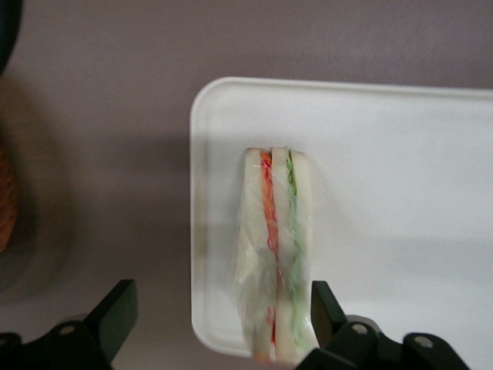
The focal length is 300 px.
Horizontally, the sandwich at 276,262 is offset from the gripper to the right.
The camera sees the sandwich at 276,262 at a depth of 20 cm.
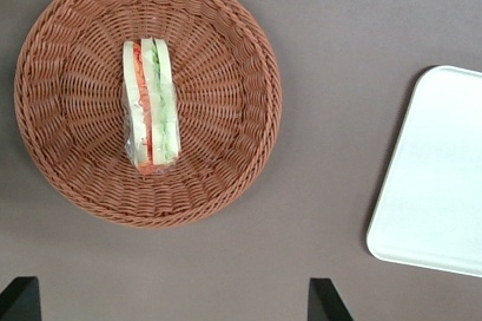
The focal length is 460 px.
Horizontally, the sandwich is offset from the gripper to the left.
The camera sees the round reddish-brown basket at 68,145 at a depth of 55 cm.
